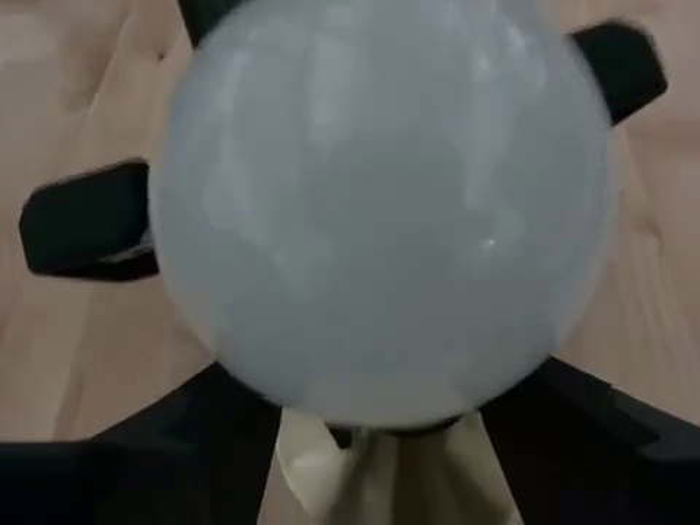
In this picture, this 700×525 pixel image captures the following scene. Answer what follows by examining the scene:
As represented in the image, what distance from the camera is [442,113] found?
61 mm

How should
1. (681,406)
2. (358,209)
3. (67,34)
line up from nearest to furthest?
(358,209) → (681,406) → (67,34)

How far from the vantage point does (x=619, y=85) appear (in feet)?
0.43

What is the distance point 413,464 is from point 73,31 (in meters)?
0.37

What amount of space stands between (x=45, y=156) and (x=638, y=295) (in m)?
0.32

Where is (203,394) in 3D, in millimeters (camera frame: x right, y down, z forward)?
(-23, 21, 73)

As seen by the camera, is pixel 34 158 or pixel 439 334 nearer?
pixel 439 334

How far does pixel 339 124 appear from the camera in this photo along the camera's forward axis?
2.41 inches

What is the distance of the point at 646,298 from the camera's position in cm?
19.3

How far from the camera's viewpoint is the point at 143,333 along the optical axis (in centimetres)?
21.2

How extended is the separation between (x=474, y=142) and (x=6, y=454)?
0.06 m

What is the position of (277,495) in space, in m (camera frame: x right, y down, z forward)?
(-0.027, 0.085, 0.172)

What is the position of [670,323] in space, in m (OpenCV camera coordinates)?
(0.124, 0.024, 0.187)

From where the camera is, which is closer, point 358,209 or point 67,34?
point 358,209

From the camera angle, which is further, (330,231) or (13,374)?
(13,374)

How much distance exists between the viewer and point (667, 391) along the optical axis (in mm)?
176

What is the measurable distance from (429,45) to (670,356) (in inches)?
6.85

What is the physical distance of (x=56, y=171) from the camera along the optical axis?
10.59 inches

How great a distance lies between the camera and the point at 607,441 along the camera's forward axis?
0.06 metres

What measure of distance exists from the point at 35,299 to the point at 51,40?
218 mm

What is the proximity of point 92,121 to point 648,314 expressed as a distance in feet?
1.03

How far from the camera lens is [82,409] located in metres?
0.20

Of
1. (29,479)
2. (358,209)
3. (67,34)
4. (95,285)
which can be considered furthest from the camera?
(67,34)
